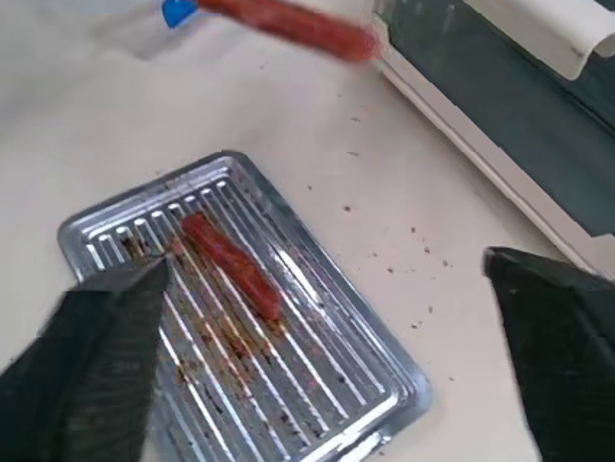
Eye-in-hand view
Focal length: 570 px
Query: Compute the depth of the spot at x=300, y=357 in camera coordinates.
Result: 0.326 meters
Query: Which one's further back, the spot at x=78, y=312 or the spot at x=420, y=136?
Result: the spot at x=420, y=136
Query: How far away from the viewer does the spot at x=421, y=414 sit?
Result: 0.311 meters
